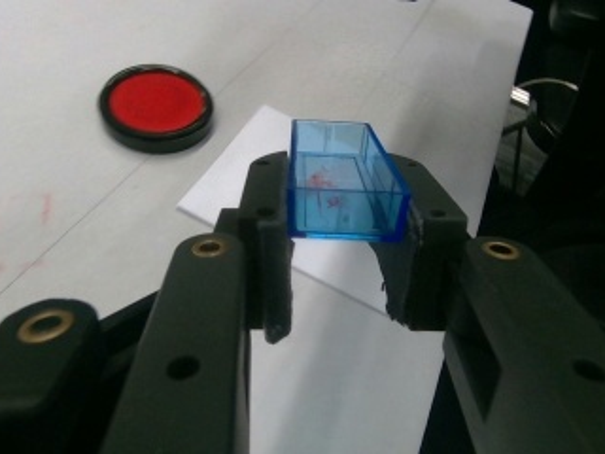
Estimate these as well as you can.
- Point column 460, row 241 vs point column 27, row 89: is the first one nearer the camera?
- Yep
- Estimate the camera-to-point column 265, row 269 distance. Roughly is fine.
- About 85 mm
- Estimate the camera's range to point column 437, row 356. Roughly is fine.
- About 210 mm
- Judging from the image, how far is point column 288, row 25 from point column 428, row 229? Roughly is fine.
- About 327 mm
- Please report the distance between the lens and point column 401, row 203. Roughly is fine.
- About 89 mm
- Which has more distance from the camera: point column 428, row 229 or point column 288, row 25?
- Point column 288, row 25
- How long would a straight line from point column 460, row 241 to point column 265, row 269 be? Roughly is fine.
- About 41 mm
